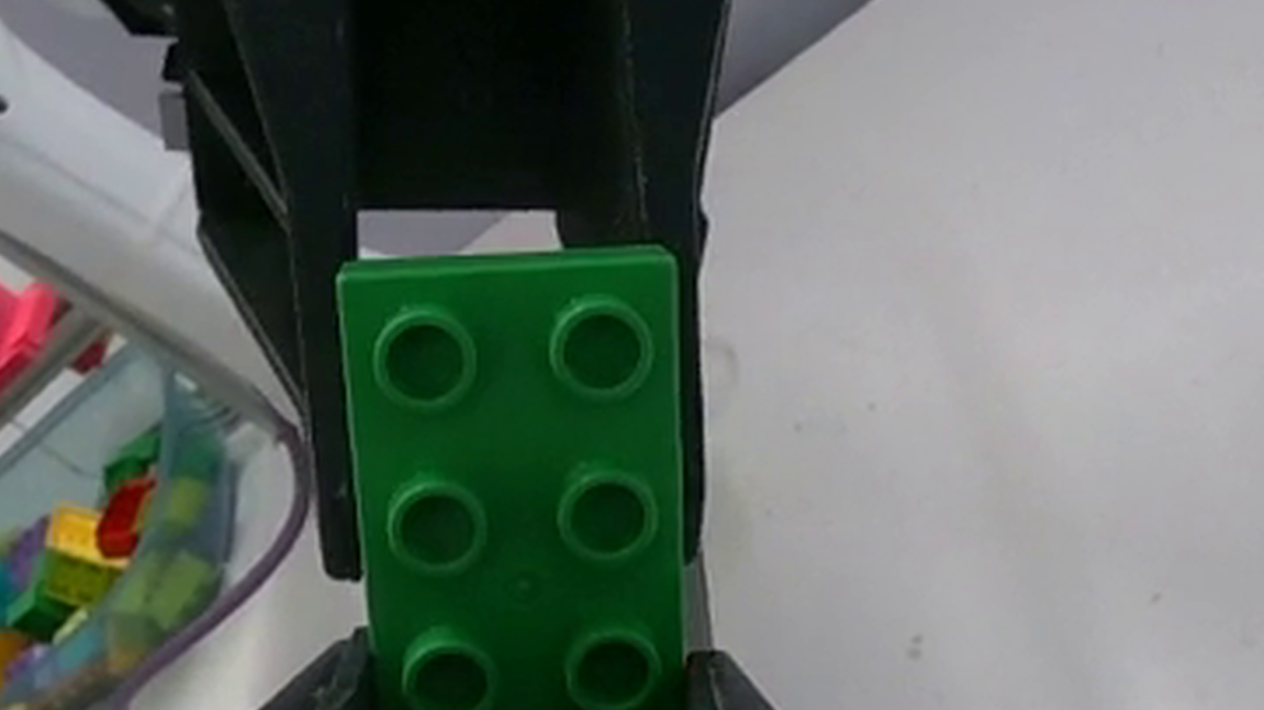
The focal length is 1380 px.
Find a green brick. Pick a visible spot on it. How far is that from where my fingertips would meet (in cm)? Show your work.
Where the fingertips would meet: at (534, 671), depth ≈ 14.9 cm
Green brick: at (516, 561), depth ≈ 13.1 cm
Forward = object depth − fingertip depth = 13.1 − 14.9 = -1.8 cm
Right of the fingertips ≈ -0.1 cm
Down from the fingertips ≈ -1.3 cm
Total distance = √(forward² + right² + down²) = √((-1.8)² + (-0.1)² + (-1.3)²) = 2.2 cm
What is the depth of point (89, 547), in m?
0.931
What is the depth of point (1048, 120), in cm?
56.5
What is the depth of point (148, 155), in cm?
49.8
